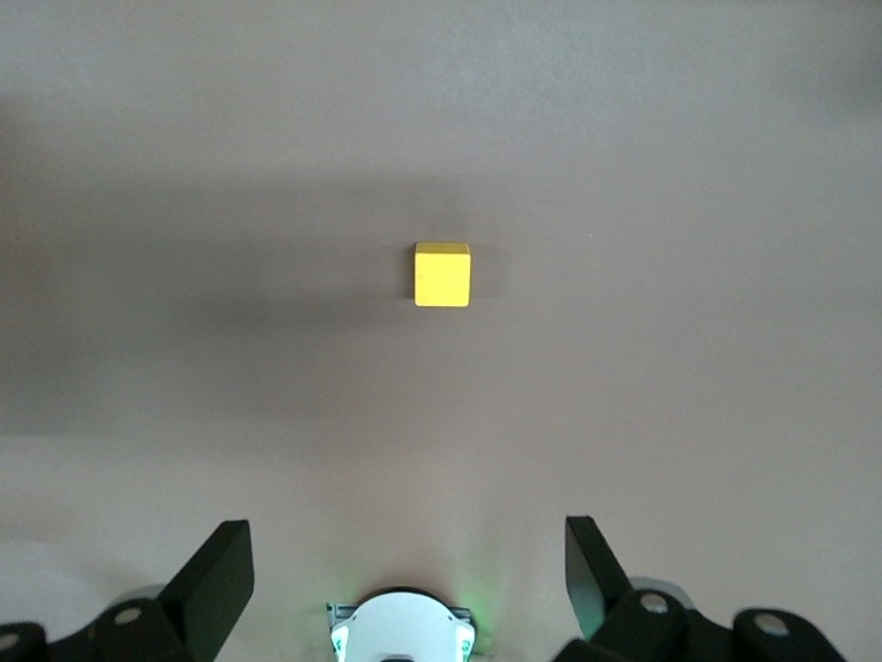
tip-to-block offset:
right 0.01m, up 0.08m, forward 0.32m
